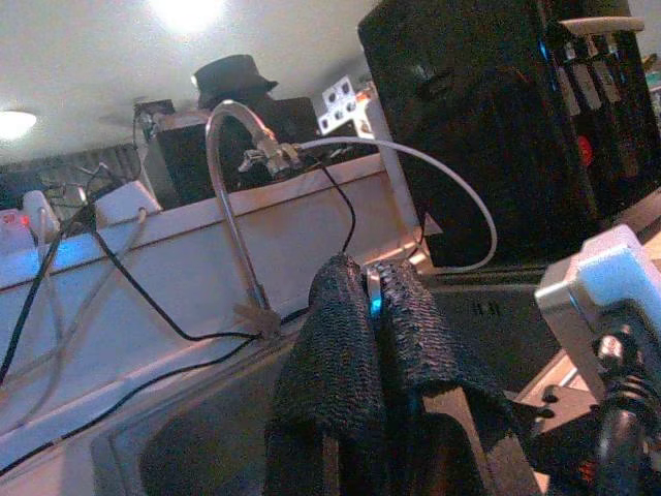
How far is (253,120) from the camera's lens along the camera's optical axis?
46.8 centimetres

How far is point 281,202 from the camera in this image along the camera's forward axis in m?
0.70

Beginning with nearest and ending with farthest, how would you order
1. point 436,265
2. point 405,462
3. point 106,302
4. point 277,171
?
point 405,462 < point 277,171 < point 106,302 < point 436,265

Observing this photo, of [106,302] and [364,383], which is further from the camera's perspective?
[106,302]

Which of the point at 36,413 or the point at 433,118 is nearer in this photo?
the point at 36,413

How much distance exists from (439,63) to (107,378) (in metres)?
0.64

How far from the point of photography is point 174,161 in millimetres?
712

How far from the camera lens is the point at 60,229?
522 mm

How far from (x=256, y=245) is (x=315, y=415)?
639 mm

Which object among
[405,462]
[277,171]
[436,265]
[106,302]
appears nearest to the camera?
[405,462]

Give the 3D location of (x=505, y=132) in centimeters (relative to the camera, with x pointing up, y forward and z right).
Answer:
(16.0, 56.7, 23.0)

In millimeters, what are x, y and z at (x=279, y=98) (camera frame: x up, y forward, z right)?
(287, 790, -109)

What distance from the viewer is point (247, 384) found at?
558mm

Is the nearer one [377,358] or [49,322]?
[377,358]

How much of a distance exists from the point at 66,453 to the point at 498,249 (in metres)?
0.62

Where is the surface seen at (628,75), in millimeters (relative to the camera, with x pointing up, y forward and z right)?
(268, 635, 447)

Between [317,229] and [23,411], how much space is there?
1.598 ft

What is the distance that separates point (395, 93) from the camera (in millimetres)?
678

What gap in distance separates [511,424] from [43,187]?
0.64 meters

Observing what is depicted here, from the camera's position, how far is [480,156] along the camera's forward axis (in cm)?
60.3

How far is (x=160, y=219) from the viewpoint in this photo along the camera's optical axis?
0.58 metres

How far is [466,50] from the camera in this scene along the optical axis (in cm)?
56.7

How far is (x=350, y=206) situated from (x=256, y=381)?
1.192 ft
